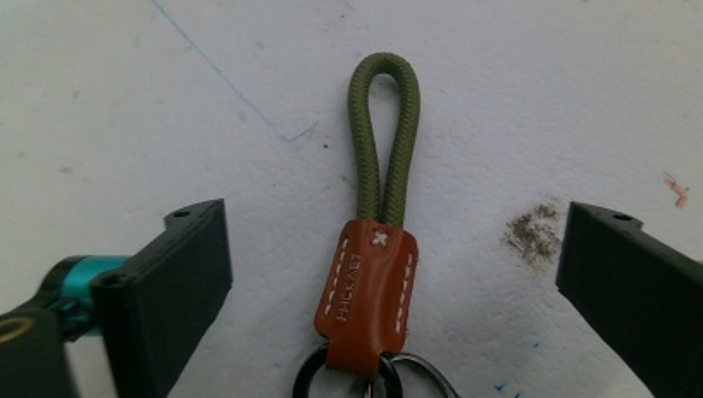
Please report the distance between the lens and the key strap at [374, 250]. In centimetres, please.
10.1 cm

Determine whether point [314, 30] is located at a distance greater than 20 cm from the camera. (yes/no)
no

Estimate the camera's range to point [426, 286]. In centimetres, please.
11.1 cm

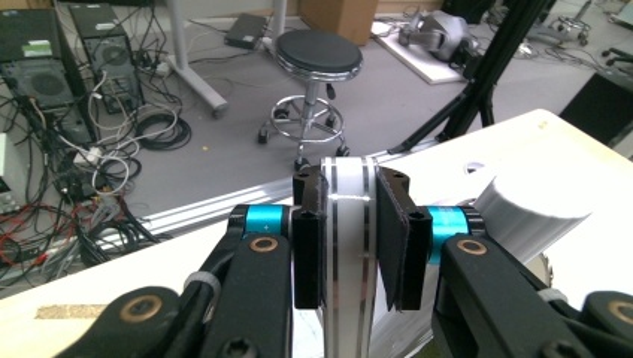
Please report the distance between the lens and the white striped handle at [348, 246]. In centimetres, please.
8.2 cm

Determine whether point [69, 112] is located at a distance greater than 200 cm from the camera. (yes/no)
no

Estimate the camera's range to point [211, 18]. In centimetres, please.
220.5 cm

